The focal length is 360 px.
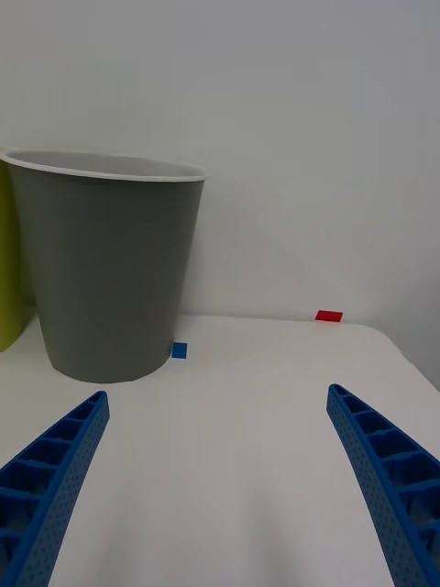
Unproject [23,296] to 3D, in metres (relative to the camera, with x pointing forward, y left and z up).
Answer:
(0.529, 0.285, -0.001)

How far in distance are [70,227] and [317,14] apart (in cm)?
38.5

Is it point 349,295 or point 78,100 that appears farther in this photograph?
point 349,295

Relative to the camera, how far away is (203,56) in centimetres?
43.7

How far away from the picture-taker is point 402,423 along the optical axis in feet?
1.30

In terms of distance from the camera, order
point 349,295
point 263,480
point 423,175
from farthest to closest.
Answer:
point 349,295 → point 423,175 → point 263,480

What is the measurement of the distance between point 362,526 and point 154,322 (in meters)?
0.27

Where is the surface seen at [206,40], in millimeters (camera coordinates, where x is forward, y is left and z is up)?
(431, 12, 309)

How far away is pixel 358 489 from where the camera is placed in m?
0.31

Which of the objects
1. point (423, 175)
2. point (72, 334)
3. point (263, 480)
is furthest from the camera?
point (423, 175)

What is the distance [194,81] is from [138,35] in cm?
8.1

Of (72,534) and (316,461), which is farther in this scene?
(316,461)

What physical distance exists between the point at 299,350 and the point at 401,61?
396mm

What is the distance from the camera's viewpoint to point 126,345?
39.3cm

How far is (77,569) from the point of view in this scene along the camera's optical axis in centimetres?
23.5

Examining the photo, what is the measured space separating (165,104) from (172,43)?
67 millimetres

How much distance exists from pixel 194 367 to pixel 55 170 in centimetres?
27.2

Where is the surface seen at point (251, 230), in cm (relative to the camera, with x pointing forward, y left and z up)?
(52.9, -5.2, 9.6)

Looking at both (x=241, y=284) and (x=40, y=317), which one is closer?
(x=40, y=317)

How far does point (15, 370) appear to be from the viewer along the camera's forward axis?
0.41 m

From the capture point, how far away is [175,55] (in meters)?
0.43

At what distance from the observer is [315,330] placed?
0.58m

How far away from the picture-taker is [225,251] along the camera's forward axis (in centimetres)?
54.1
